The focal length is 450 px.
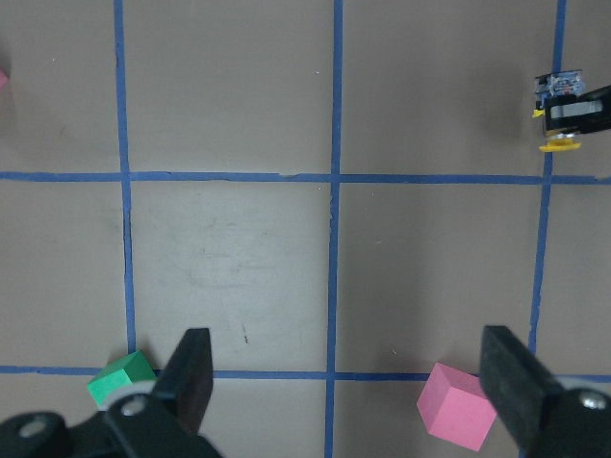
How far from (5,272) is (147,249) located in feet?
0.569

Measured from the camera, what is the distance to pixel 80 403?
556mm

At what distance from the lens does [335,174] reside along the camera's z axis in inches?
20.08

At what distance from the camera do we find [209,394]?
0.143 m

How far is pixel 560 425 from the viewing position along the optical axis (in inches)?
3.53

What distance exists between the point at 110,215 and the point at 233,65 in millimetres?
221

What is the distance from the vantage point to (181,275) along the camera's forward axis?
1.742ft

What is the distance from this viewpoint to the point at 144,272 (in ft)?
1.744

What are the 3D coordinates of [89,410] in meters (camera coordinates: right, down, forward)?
(-0.266, 0.223, 0.557)

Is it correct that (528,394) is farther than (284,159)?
No

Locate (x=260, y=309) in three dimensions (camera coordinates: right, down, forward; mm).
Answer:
(-54, 95, 534)

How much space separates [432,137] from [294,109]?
0.157 m

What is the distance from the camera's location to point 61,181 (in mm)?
519

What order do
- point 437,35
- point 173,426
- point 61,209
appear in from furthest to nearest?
point 61,209 → point 437,35 → point 173,426

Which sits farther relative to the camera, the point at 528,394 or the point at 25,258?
the point at 25,258

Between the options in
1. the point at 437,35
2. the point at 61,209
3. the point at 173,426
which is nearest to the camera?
the point at 173,426

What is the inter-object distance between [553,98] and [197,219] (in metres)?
0.389

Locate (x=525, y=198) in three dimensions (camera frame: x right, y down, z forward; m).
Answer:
(0.251, -0.035, 0.508)

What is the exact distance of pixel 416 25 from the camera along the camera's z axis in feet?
1.592

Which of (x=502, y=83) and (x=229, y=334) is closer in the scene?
(x=502, y=83)

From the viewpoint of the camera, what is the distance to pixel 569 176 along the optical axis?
0.503 metres

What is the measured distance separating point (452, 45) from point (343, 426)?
0.462 m

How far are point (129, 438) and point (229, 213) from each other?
438 mm
